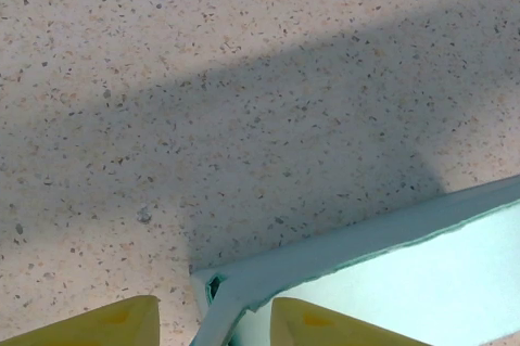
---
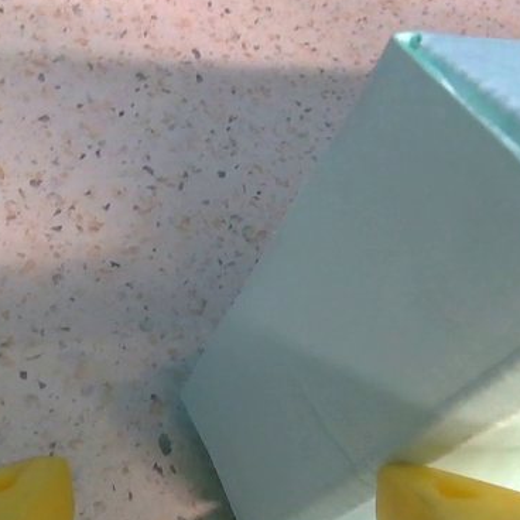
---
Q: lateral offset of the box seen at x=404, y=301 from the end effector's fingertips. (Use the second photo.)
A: 1.0 inches right to line up with the box seen at x=404, y=301.
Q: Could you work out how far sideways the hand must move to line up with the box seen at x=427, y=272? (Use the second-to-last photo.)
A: That's 2.5 inches right.
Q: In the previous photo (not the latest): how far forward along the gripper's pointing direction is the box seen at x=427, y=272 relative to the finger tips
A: I'd say 1.3 inches.
